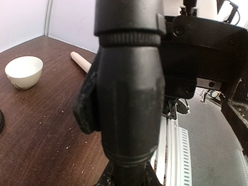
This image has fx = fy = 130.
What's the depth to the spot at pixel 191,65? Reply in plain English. Seen from the camera, the spot at pixel 191,65 lies at a depth of 0.091 meters.
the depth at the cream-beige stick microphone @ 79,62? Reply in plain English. From the lens, the cream-beige stick microphone @ 79,62 is about 0.465 meters away.
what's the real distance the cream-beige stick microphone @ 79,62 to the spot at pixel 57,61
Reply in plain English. The distance from the cream-beige stick microphone @ 79,62 to the spot at pixel 57,61 is 0.097 meters.
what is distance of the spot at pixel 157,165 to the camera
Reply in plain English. The distance from the camera to the spot at pixel 157,165 is 0.281 meters.
